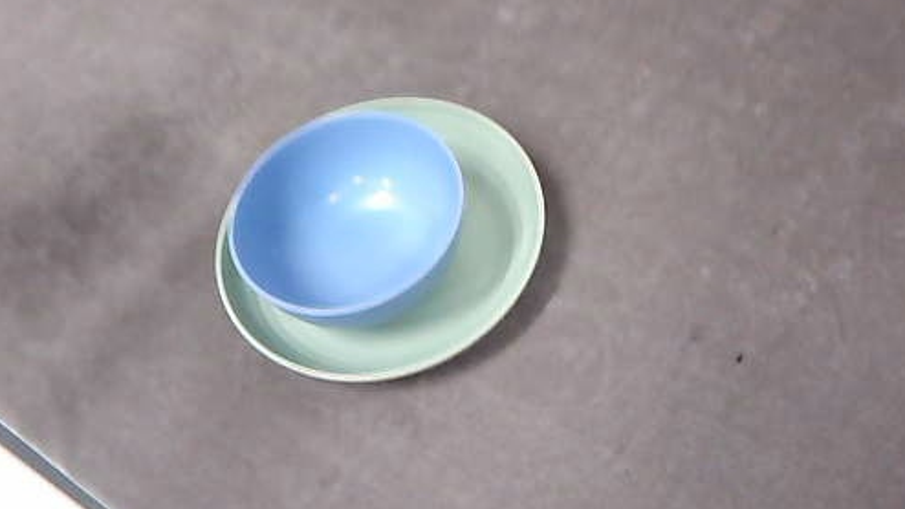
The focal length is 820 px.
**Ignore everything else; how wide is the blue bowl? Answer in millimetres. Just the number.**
128

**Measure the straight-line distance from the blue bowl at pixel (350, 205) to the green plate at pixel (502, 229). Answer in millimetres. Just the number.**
96

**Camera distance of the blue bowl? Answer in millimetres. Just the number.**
510

